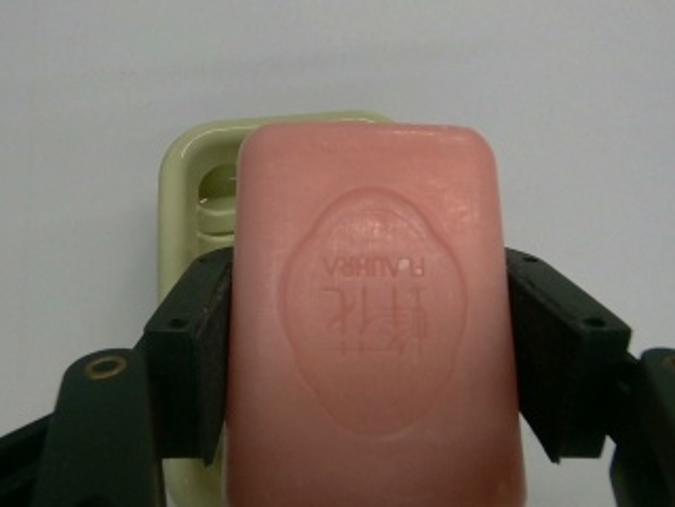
depth reading for the surface at (591, 123): 0.206 m
depth reading for the surface at (195, 239): 0.144 m
camera range to the dish seen at (197, 201): 0.150 m
depth diff the surface at (627, 315) - the surface at (184, 427): 0.105 m
Euclidean distance the dish seen at (197, 201) to the surface at (182, 51): 0.091 m
